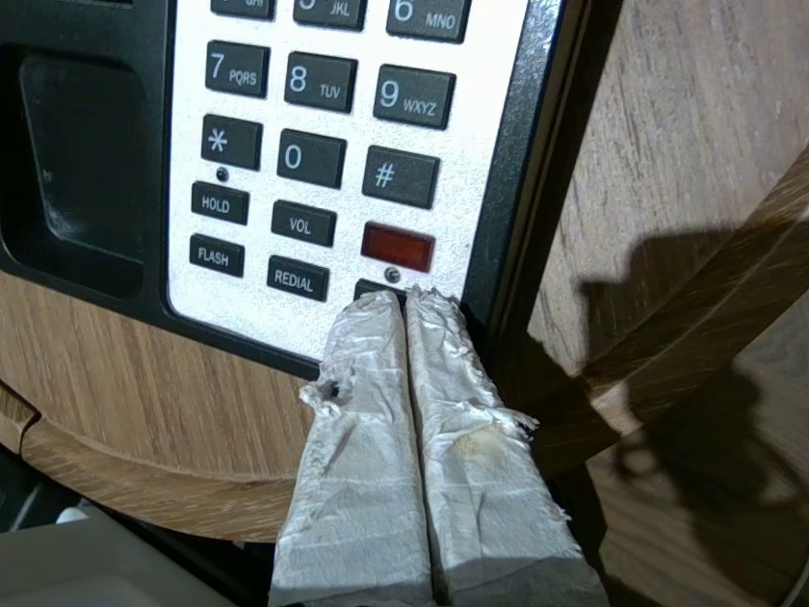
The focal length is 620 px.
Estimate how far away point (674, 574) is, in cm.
72.0
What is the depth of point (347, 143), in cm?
12.8
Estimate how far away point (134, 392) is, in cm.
21.3
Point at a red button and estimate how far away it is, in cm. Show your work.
Location: (398, 247)
Endpoints: (364, 238), (432, 255)
Span in the image = √((432 − 364)² + (255 − 238)²) = 70 px
Physical span ≈ 1.5 cm
Depth = focal length × physical span / span in the image = 620 × 1.5 / 70 = 13.3 cm
